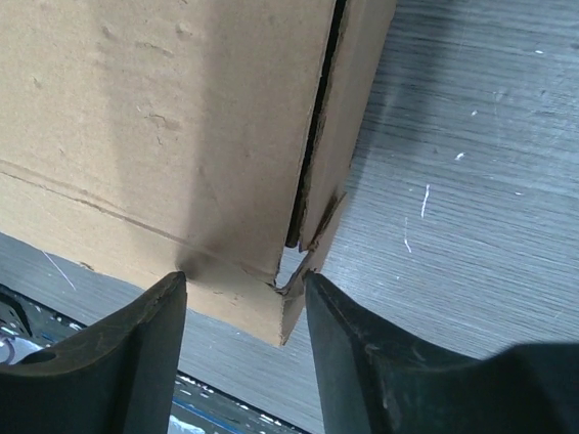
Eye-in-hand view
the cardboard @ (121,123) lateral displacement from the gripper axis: left by 1.5 inches
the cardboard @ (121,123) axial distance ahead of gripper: 0.9 inches
